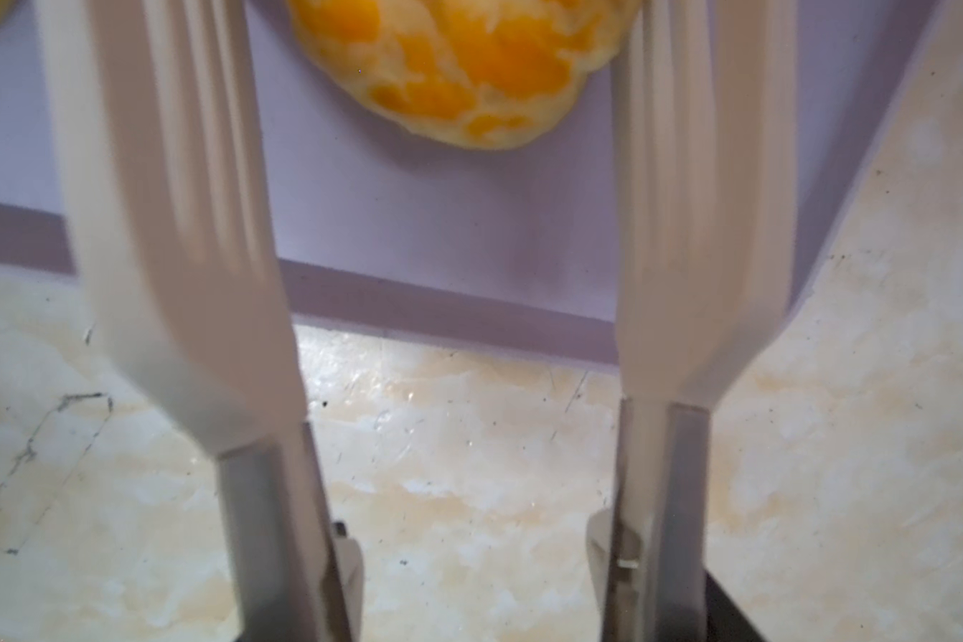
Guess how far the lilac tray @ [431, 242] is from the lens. 12.6 cm
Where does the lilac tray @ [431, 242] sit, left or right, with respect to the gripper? Left
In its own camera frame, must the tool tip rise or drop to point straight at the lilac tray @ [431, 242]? Up
